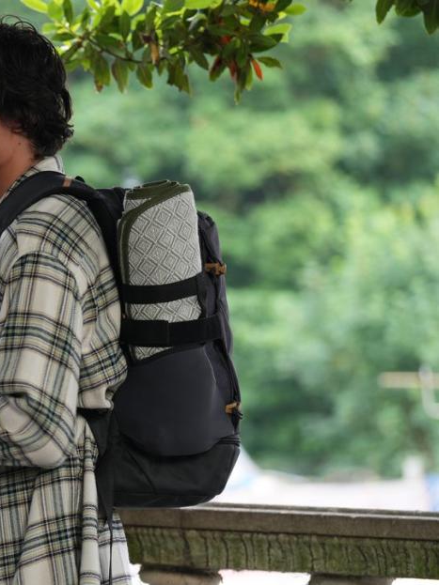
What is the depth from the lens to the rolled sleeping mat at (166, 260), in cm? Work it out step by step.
Edges: (159, 182), (168, 322)
Actual size across the view ≈ 18.2 cm
Size in the image = √((168 - 159)² + (322 - 182)²) = 140 px
Focal length ≈ 3120 px
Depth = focal length · actual size / size in the image = 3120 · 18.2 / 140 = 405.6 cm
